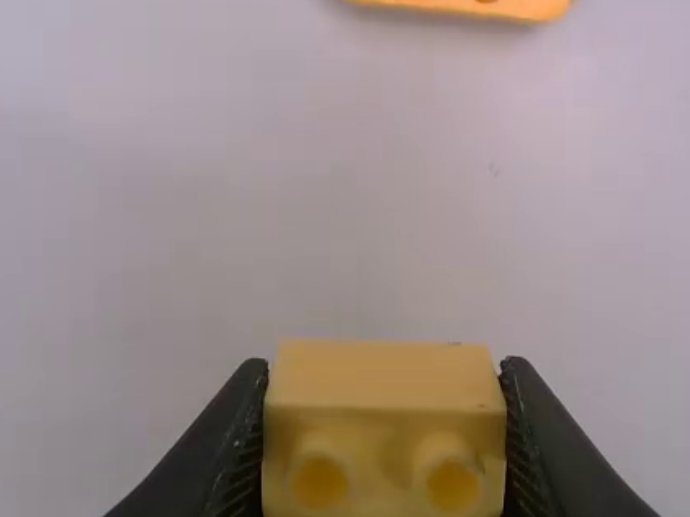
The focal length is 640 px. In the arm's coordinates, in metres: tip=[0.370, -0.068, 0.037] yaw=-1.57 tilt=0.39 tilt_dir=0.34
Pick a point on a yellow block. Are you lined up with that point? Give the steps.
Yellow block: pixel (385, 442)
Spot straight below the gripper: (373, 398)
Offset right in the picture ≈ 0.003 m
Offset up in the picture ≈ -0.001 m
Picture right, in the arm's axes = (cos(yaw), sin(yaw)) = (cos(-1.57), sin(-1.57)) = (0.001, -1.000)
Picture up, in the arm's axes = (-sin(yaw), cos(yaw)) = (1.000, 0.001)
Move = offset right × picture right + offset up × picture up = 0.003 × (0.001, -1.000) + (-0.001) × (1.000, 0.001) = (-0.001, -0.003) m
Target = tip + move = (0.370, -0.068) + (-0.001, -0.003) = (0.369, -0.071) m
Distance to move = √((-0.001)² + (-0.003)²) = 0.003 m
Lined up (within 0.02 m)? 0.003 < 0.02, so yes
